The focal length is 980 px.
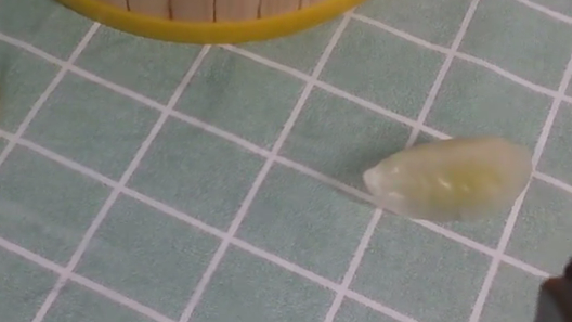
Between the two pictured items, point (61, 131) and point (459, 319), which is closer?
point (459, 319)

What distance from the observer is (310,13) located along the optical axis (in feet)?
1.382

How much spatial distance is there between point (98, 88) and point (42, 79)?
0.078 feet

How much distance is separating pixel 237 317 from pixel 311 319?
27 millimetres

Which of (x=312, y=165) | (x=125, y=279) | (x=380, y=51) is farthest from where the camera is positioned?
(x=380, y=51)

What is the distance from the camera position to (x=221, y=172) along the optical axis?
395 millimetres

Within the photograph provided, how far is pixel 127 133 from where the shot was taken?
401mm

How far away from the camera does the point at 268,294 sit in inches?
14.68

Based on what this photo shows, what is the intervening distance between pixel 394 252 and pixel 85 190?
12.4cm

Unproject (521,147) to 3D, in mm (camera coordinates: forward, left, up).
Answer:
(378, -89, 5)

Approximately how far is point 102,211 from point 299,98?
9.5 cm

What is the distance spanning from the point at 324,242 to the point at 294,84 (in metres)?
0.073

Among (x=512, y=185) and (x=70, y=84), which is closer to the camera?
(x=512, y=185)

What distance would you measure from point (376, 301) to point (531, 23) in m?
0.150

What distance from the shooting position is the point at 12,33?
0.421 metres

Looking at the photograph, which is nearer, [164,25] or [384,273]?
[384,273]

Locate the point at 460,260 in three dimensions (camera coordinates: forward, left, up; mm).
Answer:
(384, -67, -38)

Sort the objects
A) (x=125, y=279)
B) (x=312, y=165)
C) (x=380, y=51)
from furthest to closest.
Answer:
(x=380, y=51) → (x=312, y=165) → (x=125, y=279)

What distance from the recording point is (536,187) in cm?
40.1

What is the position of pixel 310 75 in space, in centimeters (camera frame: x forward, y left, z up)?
(41.9, -1.0, 3.7)

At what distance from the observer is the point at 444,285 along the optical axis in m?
0.379

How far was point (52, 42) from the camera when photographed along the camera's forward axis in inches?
16.50

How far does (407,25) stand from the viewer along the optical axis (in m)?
0.434
